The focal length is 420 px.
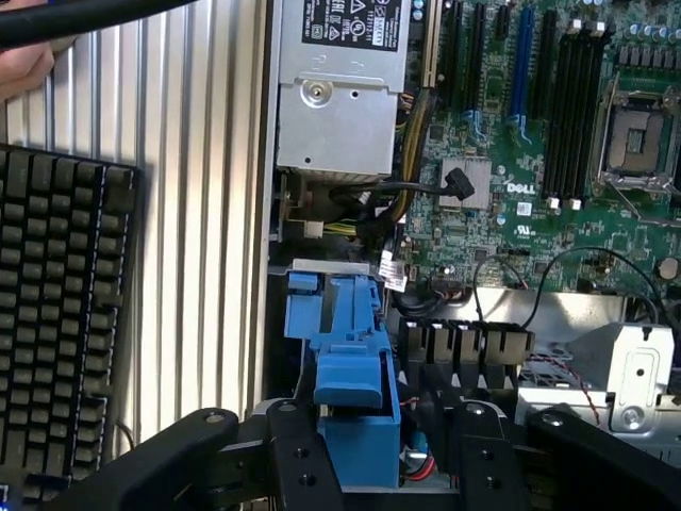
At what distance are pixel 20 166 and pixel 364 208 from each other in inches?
11.52

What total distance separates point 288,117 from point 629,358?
307 millimetres

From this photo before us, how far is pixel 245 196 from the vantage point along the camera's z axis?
1.281ft

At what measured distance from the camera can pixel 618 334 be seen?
31.6 cm

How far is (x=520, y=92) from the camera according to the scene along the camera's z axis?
363 millimetres

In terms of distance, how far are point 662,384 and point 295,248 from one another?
30.3 centimetres

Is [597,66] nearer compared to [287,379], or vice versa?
[287,379]

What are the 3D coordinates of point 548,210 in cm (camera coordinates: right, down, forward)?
(19.2, -4.6, 38.4)

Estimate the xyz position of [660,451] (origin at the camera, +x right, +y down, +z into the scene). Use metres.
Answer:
(0.255, 0.153, 0.330)

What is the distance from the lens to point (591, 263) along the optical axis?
0.391 meters

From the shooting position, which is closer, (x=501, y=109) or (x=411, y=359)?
(x=411, y=359)

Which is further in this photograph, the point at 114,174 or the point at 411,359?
the point at 114,174

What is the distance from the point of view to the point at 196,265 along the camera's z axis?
397 mm

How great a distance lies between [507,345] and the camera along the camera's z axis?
0.319 m

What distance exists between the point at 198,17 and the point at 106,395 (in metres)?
0.354

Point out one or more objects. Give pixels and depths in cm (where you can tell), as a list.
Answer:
- blue carrier [358,389]
- keyboard [59,320]: 36.6 cm

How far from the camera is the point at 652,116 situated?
1.229 feet

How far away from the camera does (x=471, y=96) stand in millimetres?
364
